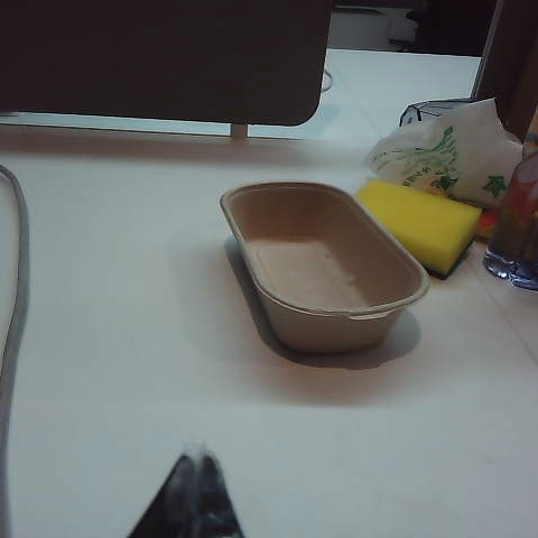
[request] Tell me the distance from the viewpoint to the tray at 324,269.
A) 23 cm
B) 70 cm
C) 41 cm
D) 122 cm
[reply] C)
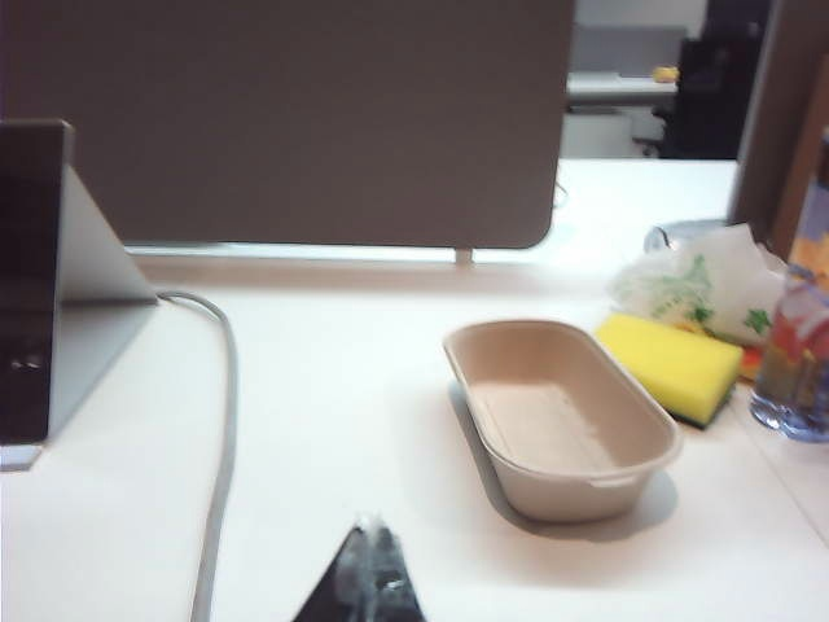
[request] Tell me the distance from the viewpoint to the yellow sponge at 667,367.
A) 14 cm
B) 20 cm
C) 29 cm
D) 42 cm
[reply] D)
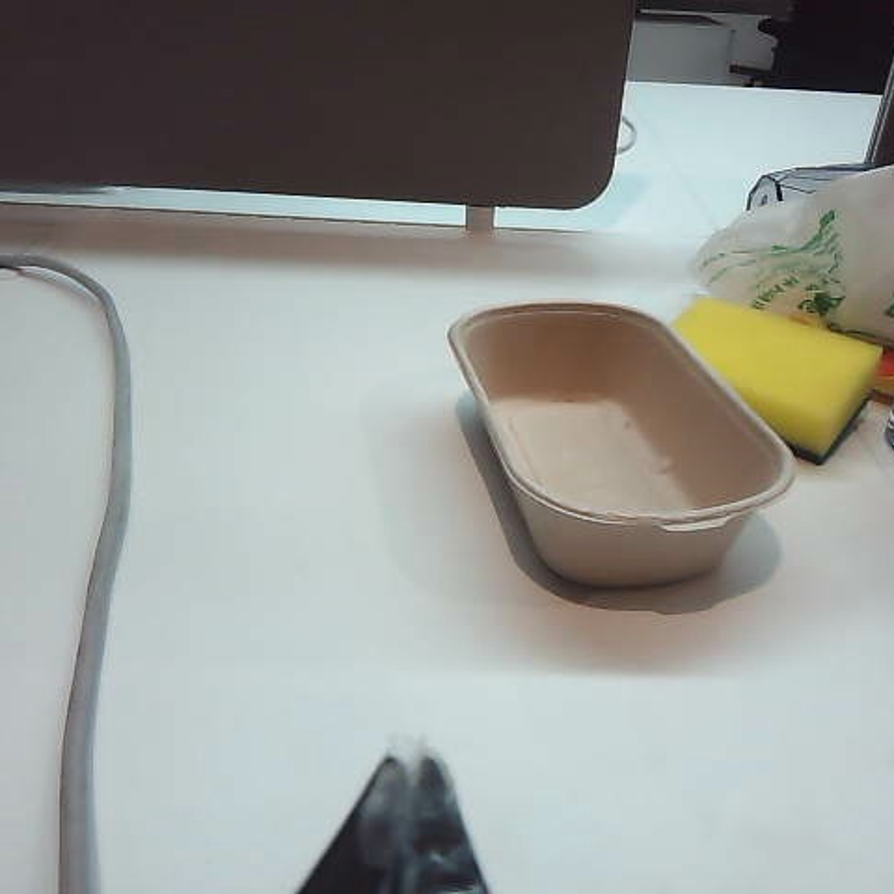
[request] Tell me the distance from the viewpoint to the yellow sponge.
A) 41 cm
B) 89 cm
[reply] A)
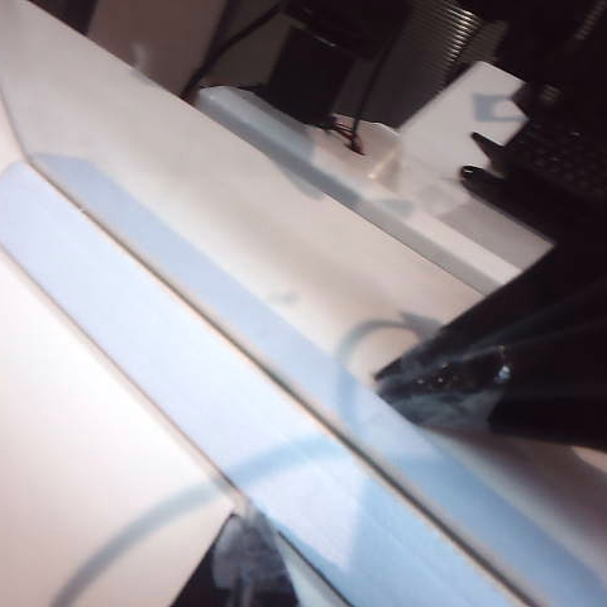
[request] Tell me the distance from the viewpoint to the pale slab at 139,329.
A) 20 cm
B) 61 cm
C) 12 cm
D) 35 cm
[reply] C)
